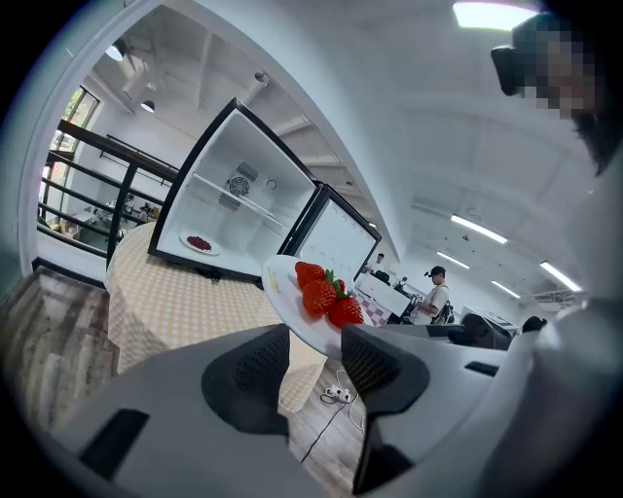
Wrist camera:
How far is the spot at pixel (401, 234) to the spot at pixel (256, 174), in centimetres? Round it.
436
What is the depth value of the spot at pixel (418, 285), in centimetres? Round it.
442
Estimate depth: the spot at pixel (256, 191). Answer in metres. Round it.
0.59
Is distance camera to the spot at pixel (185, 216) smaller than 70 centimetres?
Yes
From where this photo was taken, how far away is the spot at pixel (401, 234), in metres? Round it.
3.89
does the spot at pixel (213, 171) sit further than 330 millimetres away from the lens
Yes
